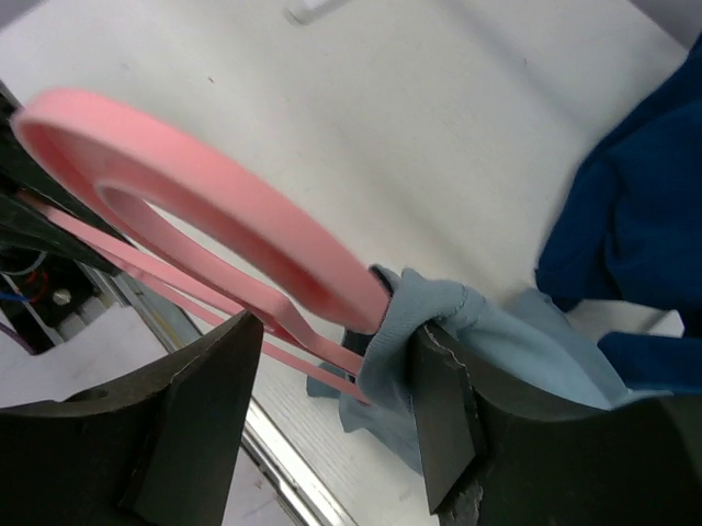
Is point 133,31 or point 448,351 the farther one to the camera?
point 133,31

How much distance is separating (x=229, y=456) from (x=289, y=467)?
0.397 metres

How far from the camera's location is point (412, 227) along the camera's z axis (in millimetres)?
516

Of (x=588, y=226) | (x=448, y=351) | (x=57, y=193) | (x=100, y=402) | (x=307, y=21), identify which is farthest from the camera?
(x=307, y=21)

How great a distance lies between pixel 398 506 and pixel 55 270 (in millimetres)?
477

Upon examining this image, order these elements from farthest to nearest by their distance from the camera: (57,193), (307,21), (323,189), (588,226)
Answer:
(307,21)
(323,189)
(588,226)
(57,193)

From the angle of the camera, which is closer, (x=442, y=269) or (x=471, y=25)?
(x=442, y=269)

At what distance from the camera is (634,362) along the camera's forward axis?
33.6 cm

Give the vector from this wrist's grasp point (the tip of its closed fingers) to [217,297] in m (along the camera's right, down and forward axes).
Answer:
(-0.047, -0.006, 0.021)

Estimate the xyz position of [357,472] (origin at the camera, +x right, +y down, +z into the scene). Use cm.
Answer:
(0.6, 22.1, 46.5)

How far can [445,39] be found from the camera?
56.1 centimetres

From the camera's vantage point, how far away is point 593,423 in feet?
0.135

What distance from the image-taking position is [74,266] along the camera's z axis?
507 mm

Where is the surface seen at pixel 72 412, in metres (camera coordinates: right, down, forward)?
(-0.036, 0.018, 0.054)

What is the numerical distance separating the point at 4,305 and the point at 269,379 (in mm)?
328

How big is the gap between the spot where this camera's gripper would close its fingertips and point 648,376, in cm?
29.9

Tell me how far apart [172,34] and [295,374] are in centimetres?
47.8

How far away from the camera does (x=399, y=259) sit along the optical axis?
1.670ft

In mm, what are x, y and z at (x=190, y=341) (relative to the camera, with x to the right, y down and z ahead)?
(-189, 84, 502)

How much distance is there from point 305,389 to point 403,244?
20.2cm

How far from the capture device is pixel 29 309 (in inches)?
19.72

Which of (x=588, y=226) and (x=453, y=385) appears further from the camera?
(x=588, y=226)

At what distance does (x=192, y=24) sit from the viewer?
57.5cm

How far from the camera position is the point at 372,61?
0.557 m

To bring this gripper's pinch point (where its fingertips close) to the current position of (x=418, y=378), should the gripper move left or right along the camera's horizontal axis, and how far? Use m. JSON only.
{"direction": "right", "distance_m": 0.026}

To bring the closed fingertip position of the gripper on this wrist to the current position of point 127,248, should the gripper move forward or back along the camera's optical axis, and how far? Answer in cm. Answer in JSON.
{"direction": "forward", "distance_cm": 3.8}

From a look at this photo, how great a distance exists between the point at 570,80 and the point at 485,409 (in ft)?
1.984
